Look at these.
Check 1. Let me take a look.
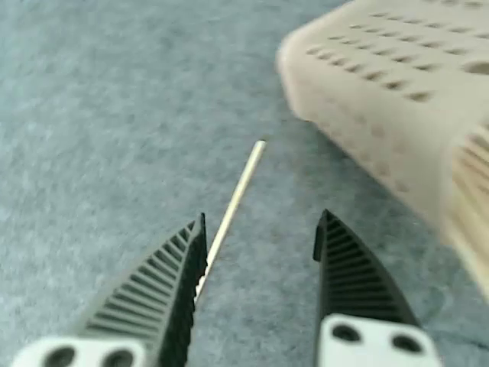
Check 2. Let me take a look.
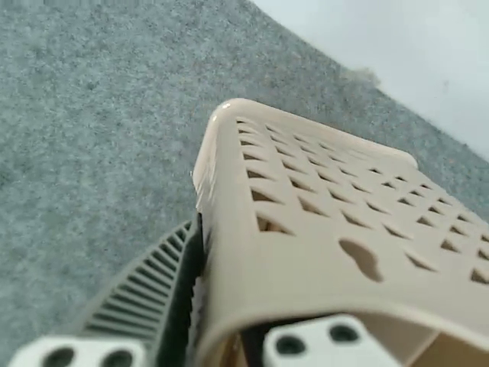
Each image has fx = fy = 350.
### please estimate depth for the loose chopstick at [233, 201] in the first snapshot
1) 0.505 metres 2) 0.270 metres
2

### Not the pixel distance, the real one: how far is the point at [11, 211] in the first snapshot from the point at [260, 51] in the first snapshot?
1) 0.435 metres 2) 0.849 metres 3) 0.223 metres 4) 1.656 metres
3

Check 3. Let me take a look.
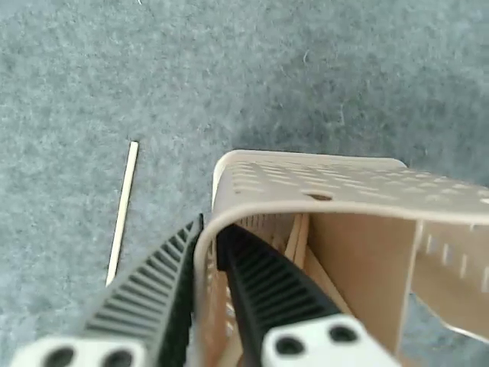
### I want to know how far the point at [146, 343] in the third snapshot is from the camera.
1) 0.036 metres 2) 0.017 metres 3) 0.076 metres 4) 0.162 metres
3

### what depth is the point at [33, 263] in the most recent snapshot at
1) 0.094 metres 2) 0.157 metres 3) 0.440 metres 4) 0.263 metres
4

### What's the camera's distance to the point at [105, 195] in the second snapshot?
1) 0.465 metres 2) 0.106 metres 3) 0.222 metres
3

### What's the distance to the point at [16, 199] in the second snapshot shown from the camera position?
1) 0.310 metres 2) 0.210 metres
2

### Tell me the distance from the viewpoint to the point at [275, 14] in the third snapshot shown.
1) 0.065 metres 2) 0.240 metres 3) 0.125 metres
2

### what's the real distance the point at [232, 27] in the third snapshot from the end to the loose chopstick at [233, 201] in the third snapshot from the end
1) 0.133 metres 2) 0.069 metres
1

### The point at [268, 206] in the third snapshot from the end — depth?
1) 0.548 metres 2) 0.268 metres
2

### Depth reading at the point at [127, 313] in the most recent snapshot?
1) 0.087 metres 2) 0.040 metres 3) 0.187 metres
1

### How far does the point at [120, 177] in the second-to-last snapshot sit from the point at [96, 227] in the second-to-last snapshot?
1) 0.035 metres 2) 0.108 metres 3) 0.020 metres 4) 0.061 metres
1

